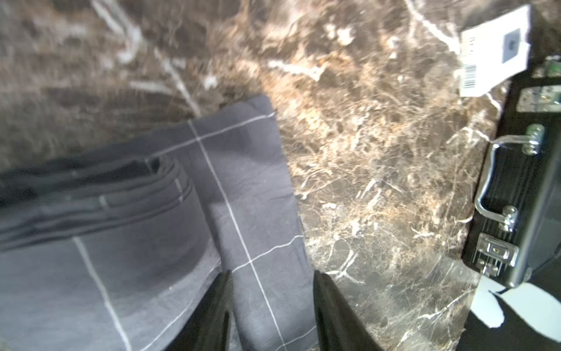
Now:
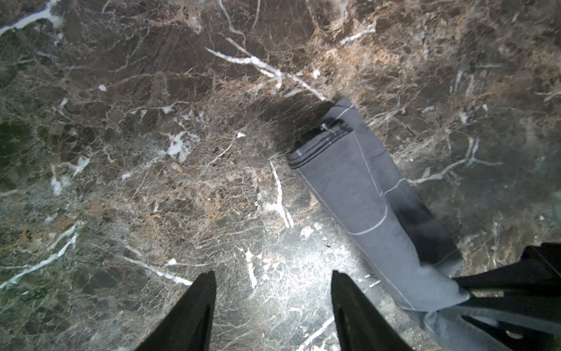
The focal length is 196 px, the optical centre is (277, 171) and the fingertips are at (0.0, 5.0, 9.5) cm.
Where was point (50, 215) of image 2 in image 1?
out of view
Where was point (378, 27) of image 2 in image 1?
[323, 78]
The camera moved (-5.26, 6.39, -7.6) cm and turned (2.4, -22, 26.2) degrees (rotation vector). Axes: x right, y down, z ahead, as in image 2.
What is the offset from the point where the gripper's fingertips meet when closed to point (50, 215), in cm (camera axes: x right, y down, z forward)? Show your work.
Match in image 1: out of view, so can't triangulate
Depth ≈ 18.7 cm
Right of the camera ≈ -21.8 cm
Down from the camera ≈ 3.9 cm
From the fingertips = (right, down, depth) - fingertips = (-21.8, 3.9, 18.7) - (0.0, 5.0, 9.5) = (-21.8, -1.1, 9.2) cm
If I closed now, would that point be between the fingertips? no
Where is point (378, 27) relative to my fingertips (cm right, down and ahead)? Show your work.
Match in image 1: (323, 78)
Lens distortion: small, but non-square pixels can throw off triangulation
Depth ≈ 21.3 cm
Right of the camera ≈ 11.0 cm
Down from the camera ≈ -14.7 cm
From the fingertips = (right, down, depth) - fingertips = (11.0, -14.7, 21.3) - (0.0, 5.0, 9.5) = (11.0, -19.7, 11.8) cm
If I closed now, would that point be between the fingertips? no
